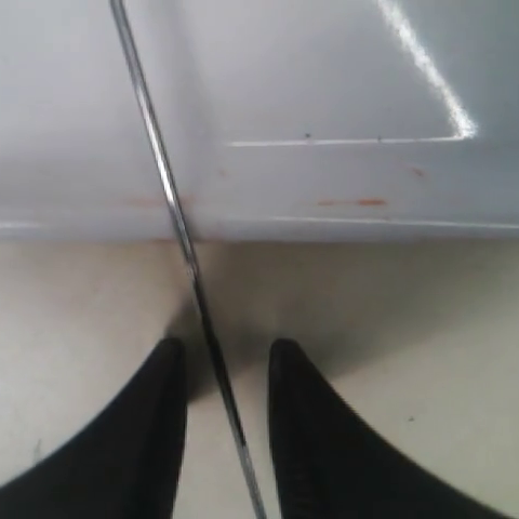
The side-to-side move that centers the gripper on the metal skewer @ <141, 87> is 1.8 cm to the left.
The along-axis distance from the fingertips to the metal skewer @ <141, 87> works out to 0.8 cm.
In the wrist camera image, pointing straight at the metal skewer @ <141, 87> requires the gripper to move up.
